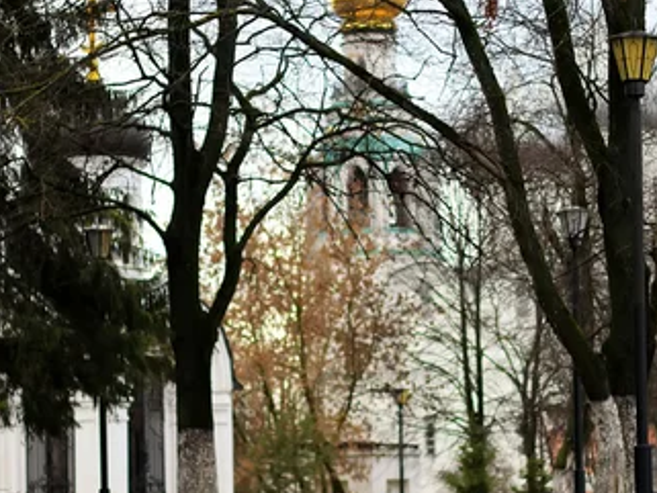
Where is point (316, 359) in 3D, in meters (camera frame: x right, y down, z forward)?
(-0.38, 3.53, 52.96)

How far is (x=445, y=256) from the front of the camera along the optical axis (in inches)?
1958

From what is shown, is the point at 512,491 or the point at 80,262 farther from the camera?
the point at 512,491

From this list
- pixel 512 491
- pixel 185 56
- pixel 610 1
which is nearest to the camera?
pixel 610 1

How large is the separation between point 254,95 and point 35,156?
10.4 feet

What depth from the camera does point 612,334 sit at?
21.3 meters

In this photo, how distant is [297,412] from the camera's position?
168 ft

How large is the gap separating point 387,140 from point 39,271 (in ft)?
19.1

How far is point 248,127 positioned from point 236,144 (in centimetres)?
193

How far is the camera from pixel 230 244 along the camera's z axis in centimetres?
2549

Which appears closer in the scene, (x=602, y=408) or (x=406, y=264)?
(x=602, y=408)

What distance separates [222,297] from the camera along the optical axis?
25.3 m

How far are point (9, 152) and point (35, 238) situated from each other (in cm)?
178

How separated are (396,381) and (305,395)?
3914 mm

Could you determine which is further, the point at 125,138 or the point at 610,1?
the point at 125,138

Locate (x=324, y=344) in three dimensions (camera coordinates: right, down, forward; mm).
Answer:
(-128, 3074, 52898)

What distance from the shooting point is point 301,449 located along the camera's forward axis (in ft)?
163

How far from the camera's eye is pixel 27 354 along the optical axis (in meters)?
23.4

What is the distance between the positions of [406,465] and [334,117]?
131 ft

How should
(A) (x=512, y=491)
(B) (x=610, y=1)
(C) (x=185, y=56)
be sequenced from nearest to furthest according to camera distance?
(B) (x=610, y=1) < (C) (x=185, y=56) < (A) (x=512, y=491)

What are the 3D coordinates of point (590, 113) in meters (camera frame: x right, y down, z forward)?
(3.23, -1.64, 20.84)

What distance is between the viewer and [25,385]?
23.7 metres

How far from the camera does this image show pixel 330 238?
52.5 metres
